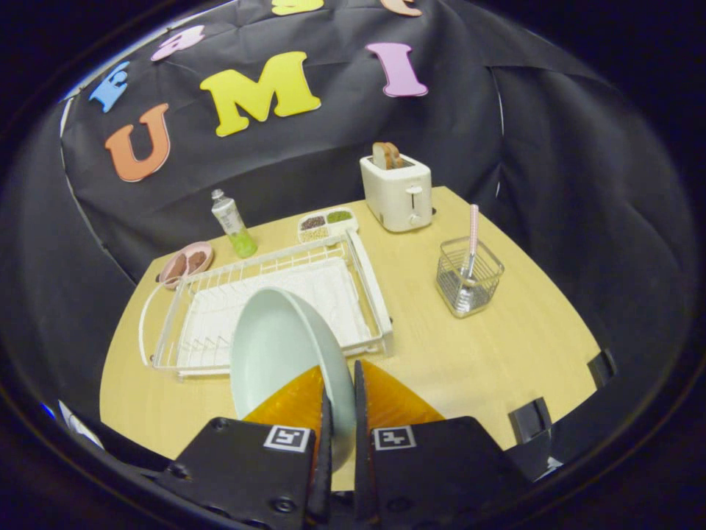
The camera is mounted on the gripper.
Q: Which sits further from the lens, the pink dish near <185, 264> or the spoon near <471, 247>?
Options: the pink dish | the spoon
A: the pink dish
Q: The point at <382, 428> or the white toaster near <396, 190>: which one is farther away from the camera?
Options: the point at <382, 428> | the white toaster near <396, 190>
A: the white toaster near <396, 190>
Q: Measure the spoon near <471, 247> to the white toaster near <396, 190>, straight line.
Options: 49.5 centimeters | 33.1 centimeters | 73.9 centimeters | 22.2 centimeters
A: 22.2 centimeters
